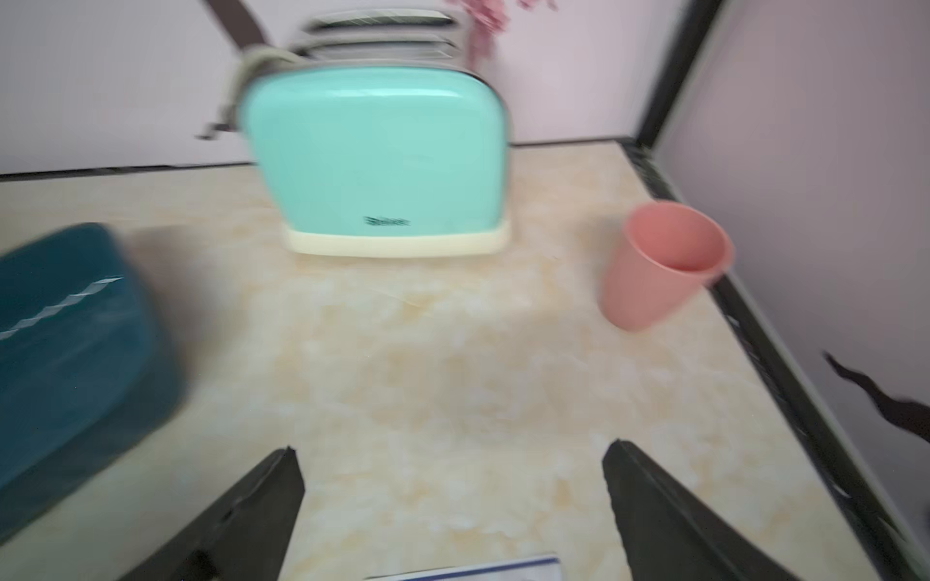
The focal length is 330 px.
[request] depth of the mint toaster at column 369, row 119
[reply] 28.3 centimeters.
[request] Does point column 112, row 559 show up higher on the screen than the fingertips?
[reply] No.
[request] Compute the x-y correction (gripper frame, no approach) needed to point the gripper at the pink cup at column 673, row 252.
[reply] 20.3 centimeters right; 2.7 centimeters down.
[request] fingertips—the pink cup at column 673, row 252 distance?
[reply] 30.1 centimeters.
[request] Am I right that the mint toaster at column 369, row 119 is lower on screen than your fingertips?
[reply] No.
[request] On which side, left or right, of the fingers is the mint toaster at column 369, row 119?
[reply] Left.
